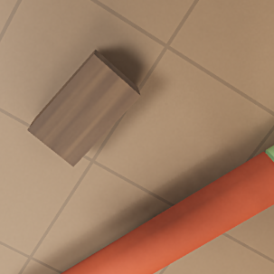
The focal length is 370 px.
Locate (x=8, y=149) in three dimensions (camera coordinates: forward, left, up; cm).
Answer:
(12.3, 4.4, -0.4)

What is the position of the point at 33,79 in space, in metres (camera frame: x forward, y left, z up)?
(0.115, 0.033, 0.019)

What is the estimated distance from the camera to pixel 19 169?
126 millimetres

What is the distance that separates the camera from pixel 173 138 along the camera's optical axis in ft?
0.413

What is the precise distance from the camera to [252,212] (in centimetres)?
12.0

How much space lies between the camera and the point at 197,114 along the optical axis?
123mm

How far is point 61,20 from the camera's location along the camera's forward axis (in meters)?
0.110

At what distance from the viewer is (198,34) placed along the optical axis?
0.114 meters

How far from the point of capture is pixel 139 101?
0.120 meters

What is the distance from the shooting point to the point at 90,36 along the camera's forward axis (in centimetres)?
11.2
